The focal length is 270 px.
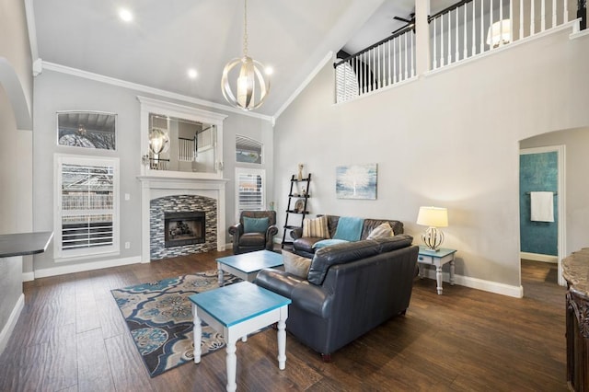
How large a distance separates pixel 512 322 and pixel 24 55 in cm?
672

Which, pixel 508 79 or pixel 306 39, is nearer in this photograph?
pixel 508 79

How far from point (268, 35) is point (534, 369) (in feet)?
19.5

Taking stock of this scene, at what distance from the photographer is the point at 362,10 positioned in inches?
203

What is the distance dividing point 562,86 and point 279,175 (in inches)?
222

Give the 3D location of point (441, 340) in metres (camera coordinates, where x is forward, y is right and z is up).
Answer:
(2.59, 1.41, -1.38)

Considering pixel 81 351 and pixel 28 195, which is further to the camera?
pixel 28 195

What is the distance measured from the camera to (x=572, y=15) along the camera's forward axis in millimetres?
3883

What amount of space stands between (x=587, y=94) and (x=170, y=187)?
22.0 feet

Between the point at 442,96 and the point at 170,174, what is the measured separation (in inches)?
211

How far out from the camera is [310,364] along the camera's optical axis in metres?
2.20

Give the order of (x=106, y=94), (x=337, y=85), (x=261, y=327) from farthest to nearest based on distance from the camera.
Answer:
1. (x=337, y=85)
2. (x=106, y=94)
3. (x=261, y=327)

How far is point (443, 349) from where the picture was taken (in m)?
2.43

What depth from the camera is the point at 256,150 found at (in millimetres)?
7367

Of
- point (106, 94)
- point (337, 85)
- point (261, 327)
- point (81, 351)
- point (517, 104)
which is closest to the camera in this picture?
point (261, 327)

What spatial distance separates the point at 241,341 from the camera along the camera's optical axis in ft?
8.42

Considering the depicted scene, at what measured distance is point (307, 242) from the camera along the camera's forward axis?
5230 millimetres

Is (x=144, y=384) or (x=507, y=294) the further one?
(x=507, y=294)

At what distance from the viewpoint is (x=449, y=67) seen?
4.23 m

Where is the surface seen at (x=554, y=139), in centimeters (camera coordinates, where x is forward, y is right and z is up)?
(450, 434, 94)

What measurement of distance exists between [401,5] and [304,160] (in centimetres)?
366

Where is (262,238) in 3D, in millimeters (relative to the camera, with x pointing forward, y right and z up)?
(5703, -672, -906)

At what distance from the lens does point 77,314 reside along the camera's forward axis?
3150 mm
